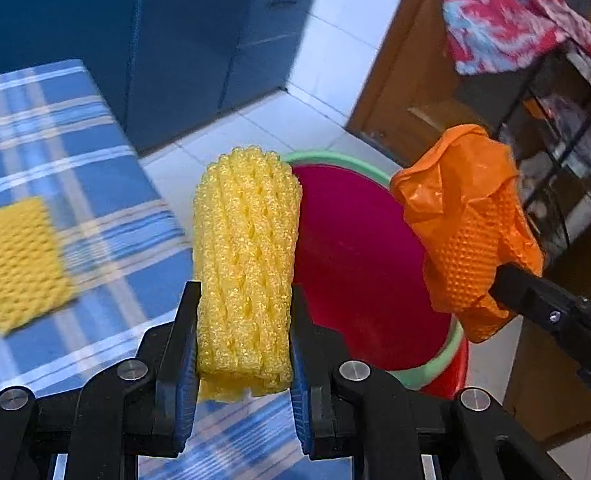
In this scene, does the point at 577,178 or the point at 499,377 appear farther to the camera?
the point at 499,377

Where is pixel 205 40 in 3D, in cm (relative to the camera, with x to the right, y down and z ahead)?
(-22.7, -51.4, 91.0)

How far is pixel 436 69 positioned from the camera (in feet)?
3.784

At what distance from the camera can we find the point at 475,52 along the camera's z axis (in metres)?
0.917

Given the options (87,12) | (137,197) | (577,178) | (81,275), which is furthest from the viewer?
(577,178)

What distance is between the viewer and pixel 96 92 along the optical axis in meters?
0.337

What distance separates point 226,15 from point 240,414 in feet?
3.250

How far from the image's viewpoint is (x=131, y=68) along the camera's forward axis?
30.11 inches

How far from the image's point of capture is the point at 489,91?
3.590 feet

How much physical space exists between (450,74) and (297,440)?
1.238m

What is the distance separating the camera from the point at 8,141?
262 millimetres

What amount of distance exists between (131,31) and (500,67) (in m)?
0.920

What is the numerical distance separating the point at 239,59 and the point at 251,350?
1.167m

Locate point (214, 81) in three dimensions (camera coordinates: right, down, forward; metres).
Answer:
(-0.234, -0.461, 1.075)

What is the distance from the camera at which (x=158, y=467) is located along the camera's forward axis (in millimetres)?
173

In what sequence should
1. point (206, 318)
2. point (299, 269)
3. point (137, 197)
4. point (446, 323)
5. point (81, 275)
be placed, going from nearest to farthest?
1. point (206, 318)
2. point (81, 275)
3. point (137, 197)
4. point (446, 323)
5. point (299, 269)

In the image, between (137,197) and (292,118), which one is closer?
(137,197)

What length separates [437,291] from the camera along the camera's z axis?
16.7 centimetres

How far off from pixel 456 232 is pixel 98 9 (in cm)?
73.4

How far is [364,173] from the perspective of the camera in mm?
420

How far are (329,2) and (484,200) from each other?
132.2 centimetres

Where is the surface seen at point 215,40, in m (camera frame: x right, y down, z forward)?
(-0.205, -0.531, 0.947)

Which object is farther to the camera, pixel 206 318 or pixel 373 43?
pixel 373 43
